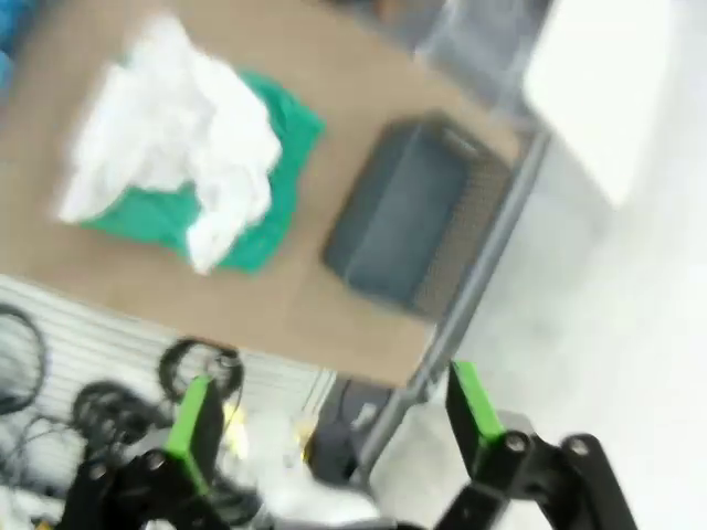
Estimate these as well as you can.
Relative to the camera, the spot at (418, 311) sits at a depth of 26 inches.
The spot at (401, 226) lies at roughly 28 inches from the camera.
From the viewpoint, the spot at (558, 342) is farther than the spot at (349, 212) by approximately 37 inches.
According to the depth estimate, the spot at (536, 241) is 72 inches from the camera.
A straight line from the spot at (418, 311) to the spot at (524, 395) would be 49 inches long.
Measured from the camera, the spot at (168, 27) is 17 inches away.
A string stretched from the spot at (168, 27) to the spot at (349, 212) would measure 16 inches.
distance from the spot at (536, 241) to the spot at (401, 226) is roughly 55 inches
